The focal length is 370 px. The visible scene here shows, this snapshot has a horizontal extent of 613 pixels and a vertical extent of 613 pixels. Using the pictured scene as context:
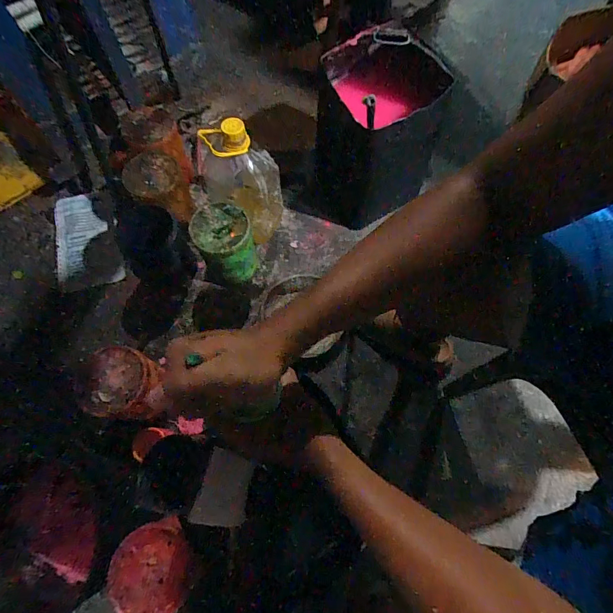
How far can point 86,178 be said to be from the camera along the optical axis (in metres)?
0.958

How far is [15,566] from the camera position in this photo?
2.215ft

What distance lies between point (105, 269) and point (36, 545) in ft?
1.996

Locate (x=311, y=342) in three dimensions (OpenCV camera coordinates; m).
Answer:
(0.013, 0.085, 0.878)

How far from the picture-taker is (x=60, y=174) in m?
0.955

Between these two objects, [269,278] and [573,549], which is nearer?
[573,549]

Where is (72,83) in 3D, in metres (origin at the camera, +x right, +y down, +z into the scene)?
(-0.547, -0.521, 0.858)

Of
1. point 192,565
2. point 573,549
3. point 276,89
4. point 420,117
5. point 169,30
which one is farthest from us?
point 276,89

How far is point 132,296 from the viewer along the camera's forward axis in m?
0.911

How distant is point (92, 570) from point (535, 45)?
1478mm

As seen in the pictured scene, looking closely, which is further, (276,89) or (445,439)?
(276,89)

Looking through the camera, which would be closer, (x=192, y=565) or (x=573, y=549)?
(x=573, y=549)

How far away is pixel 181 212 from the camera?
85.7 centimetres

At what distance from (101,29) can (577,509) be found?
3.973 feet

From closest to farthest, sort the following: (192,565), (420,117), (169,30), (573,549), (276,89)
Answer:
(573,549), (192,565), (420,117), (169,30), (276,89)

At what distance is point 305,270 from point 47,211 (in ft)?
2.409

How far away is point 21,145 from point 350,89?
81.9 cm

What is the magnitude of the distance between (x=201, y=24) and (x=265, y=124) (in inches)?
13.30

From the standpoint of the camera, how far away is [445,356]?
813 millimetres

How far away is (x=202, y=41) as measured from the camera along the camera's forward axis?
0.909 metres

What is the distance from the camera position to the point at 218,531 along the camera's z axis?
0.667m

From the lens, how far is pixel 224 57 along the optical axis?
0.964m

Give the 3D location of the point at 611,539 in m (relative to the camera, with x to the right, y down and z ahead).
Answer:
(0.290, 0.221, 0.349)
